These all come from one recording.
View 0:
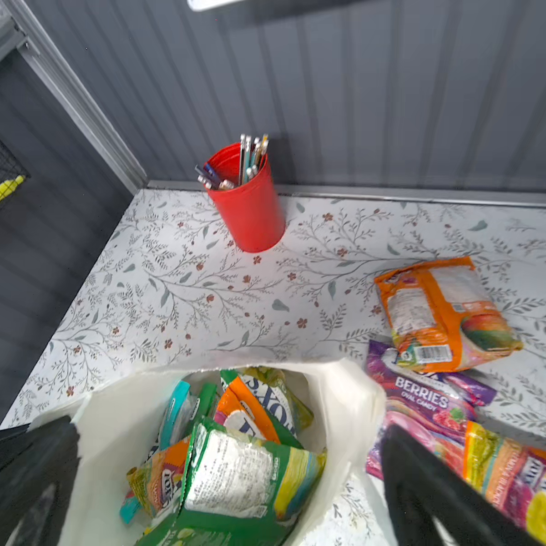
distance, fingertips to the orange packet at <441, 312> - 38 cm.
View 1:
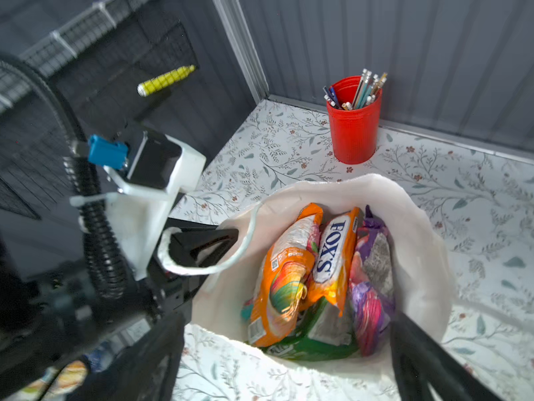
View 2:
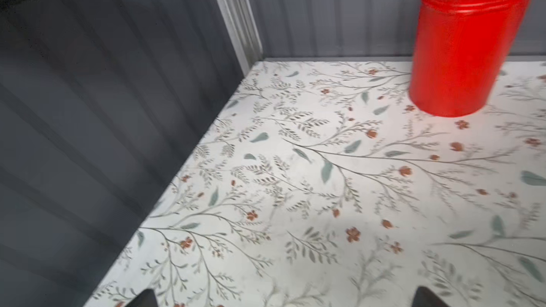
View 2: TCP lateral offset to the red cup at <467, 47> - Right by 21 cm.
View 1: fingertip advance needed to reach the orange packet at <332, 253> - 13 cm.
